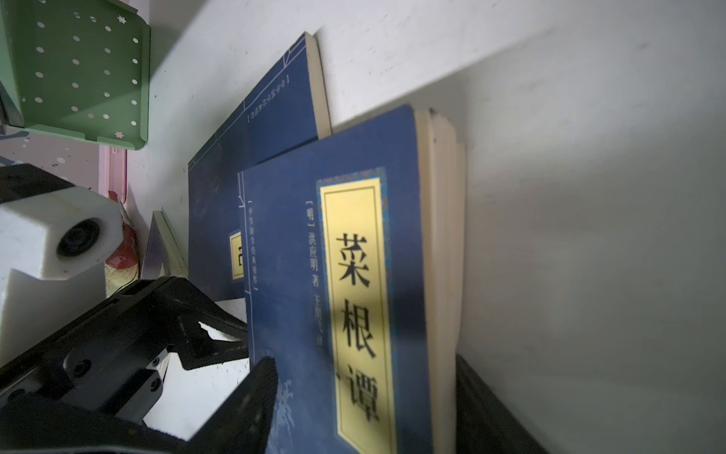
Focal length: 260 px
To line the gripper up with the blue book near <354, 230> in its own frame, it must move 46 millimeters up.
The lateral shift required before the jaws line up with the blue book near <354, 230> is 3 millimeters left.
